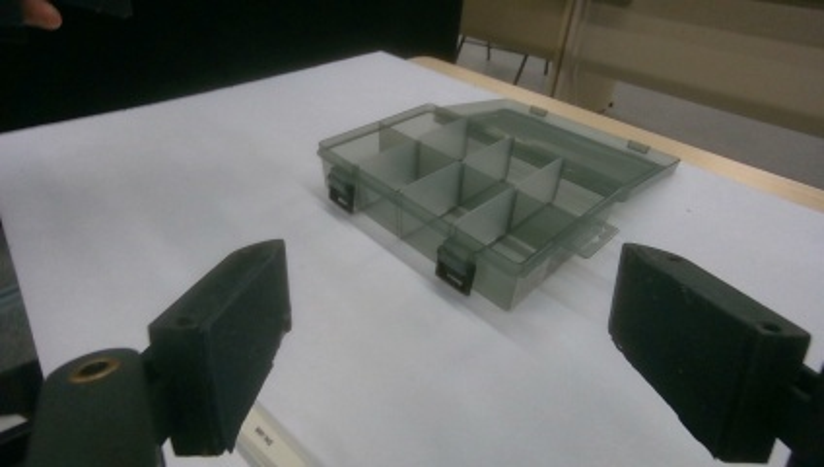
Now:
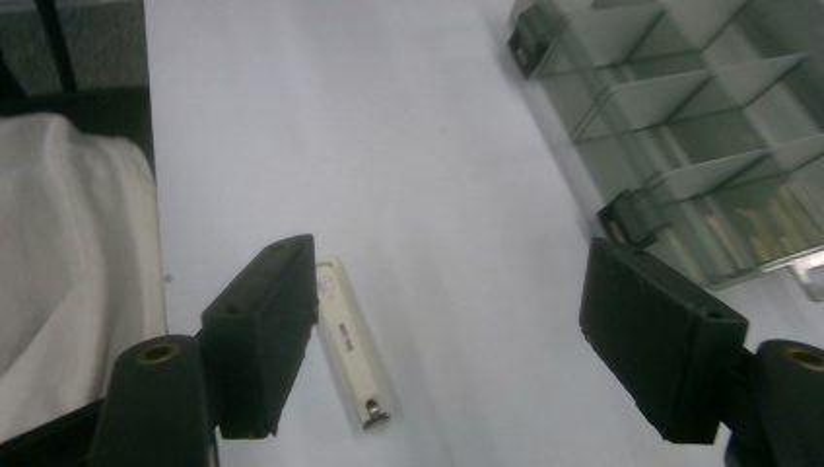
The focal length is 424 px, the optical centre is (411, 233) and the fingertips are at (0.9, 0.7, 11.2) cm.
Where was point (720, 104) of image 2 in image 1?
[486, 181]
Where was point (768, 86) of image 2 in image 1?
[507, 161]
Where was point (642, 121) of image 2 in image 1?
[441, 208]
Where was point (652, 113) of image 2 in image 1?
[444, 200]
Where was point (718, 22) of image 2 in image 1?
[460, 140]
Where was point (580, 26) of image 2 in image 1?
[368, 167]
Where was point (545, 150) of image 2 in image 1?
[383, 251]
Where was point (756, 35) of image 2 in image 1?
[485, 138]
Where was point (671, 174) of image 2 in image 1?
[459, 221]
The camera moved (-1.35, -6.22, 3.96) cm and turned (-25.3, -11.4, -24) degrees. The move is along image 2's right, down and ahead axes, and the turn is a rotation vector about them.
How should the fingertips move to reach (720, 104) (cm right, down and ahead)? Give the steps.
Match in image 1: (486, 181)
Lens distortion: small
Without the rotation = (486, 181) rotated by (25.3, 11.4, 24) degrees = (659, 27)
Shift in y = 27 − 104 = -77 px
Pixels from centre = 27 − 233 = -206 px
Depth = (focal length × move down − pixels from centre × move ahead) ÷ shift = (424 × (-6.22) − (-206) × 3.96) ÷ (-77) = (-2637.28 − (-815.76)) ÷ (-77) = -1821.52 ÷ (-77) = 23.7 cm
Right of the camera ≈ 17.5 cm
Down from the camera ≈ -7.3 cm
Offset = (right, down, depth) − fingertips = (17.5, -7.3, 23.7) − (0.9, 0.7, 11.2) = (16.6, -8.0, 12.5) cm
Between the fingers? no
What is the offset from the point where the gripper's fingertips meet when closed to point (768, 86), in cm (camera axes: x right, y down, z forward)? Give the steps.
Match in image 1: (507, 161)
Lens distortion: small
Without the rotation = (507, 161) rotated by (25.3, 11.4, 24) degrees = (700, 11)
Shift in y = 11 − 86 = -75 px
Pixels from centre = 11 − 233 = -222 px
Depth = (focal length × move down − pixels from centre × move ahead) ÷ shift = (424 × (-6.22) − (-222) × 3.96) ÷ (-75) = (-2637.28 − (-879.12)) ÷ (-75) = -1758.16 ÷ (-75) = 23.4 cm
Right of the camera ≈ 19.9 cm
Down from the camera ≈ -8.2 cm
Offset = (right, down, depth) − fingertips = (19.9, -8.2, 23.4) − (0.9, 0.7, 11.2) = (19.0, -8.9, 12.2) cm
Between the fingers? no
